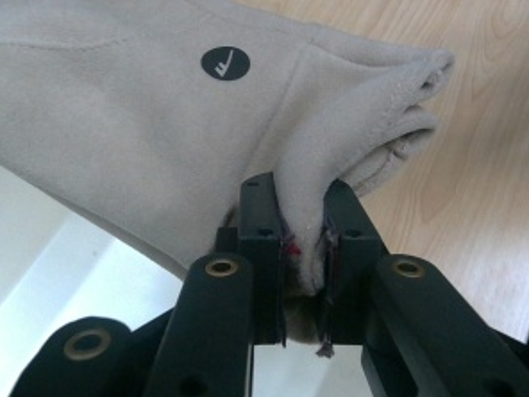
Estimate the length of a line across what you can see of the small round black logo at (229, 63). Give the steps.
Physical size ≈ 1.7 cm
Edge pixels: (201, 63), (249, 63)
Apparent size = 249 - 201 = 48 px
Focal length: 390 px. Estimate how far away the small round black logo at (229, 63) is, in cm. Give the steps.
Distance = focal length × physical size / apparent size = 390 × 1.7 / 48 = 13.8 cm
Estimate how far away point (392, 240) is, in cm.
28.8
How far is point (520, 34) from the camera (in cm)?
35.6
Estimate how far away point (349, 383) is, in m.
0.24
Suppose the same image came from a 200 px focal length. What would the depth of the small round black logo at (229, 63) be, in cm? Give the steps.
Distance = focal length × physical size / apparent size = 200 × 1.7 / 48 = 7.1 cm
